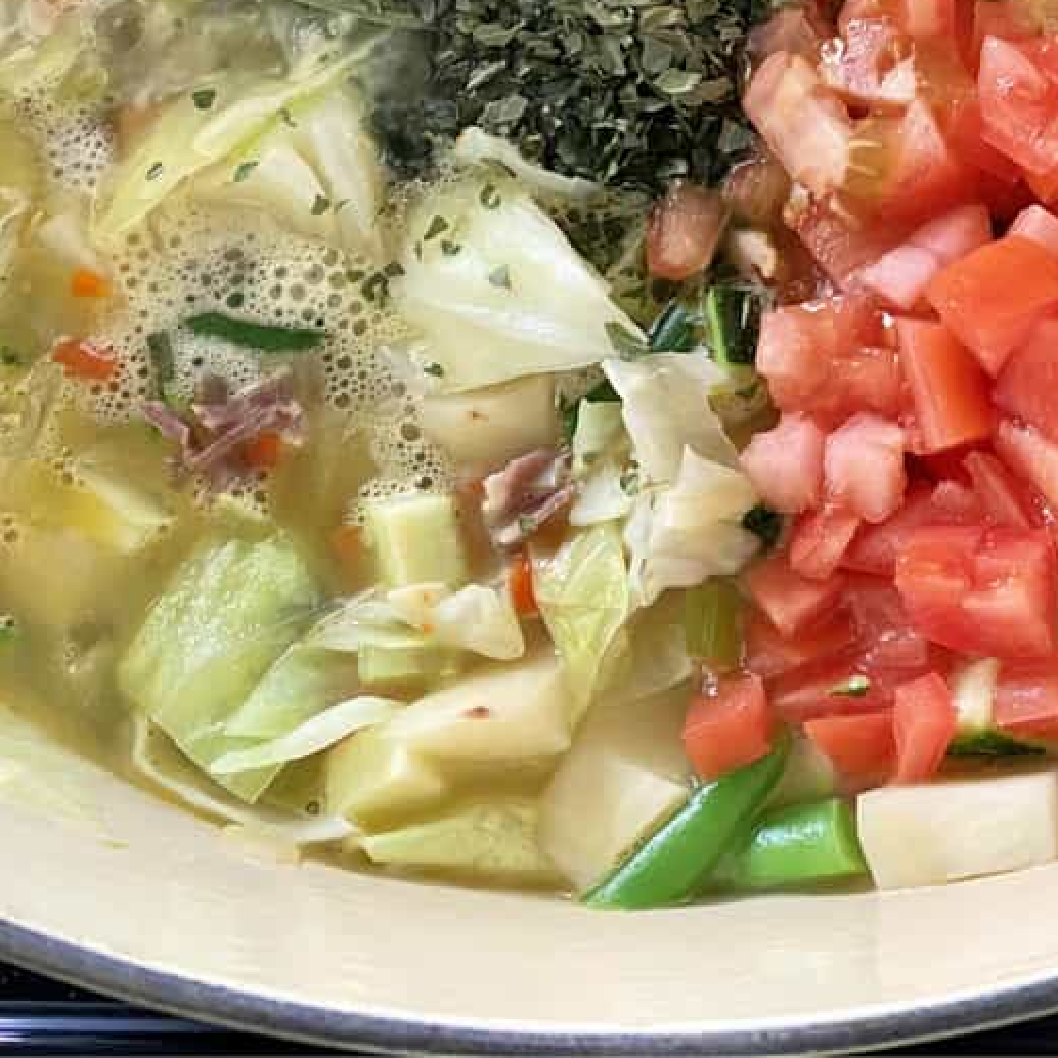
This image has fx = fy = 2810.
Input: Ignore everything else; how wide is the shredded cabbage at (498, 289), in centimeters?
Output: Looks like 3.1 cm.
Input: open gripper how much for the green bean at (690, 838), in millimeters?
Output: That'd be about 9 mm.
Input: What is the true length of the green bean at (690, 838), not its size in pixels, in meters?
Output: I'd say 0.034 m.
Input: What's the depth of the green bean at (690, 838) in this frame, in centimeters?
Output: 39.1 cm, roughly.
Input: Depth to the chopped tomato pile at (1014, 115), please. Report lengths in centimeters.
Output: 39.8 cm.
